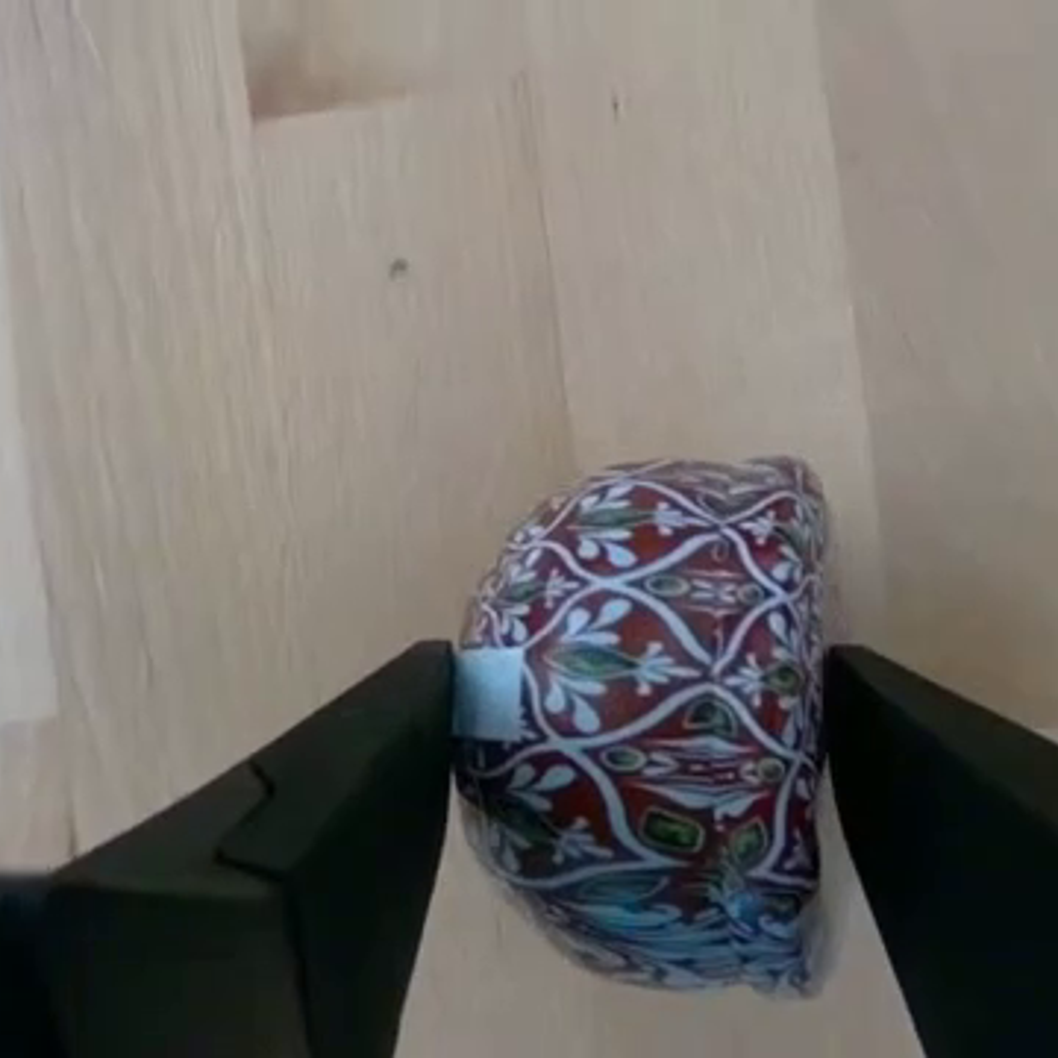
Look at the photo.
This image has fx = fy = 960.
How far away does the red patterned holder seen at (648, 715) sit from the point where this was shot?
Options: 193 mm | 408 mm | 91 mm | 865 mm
91 mm
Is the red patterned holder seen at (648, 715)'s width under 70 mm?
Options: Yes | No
Yes
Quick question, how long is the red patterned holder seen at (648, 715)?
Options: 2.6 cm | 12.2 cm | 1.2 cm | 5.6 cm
5.6 cm
